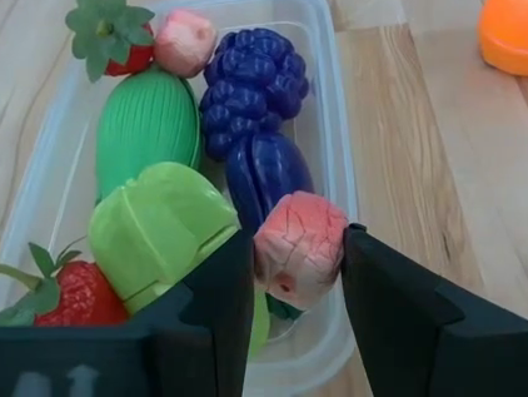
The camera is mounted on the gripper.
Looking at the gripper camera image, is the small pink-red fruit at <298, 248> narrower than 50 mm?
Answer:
Yes.
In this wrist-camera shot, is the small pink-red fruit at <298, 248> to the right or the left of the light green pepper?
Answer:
Right.
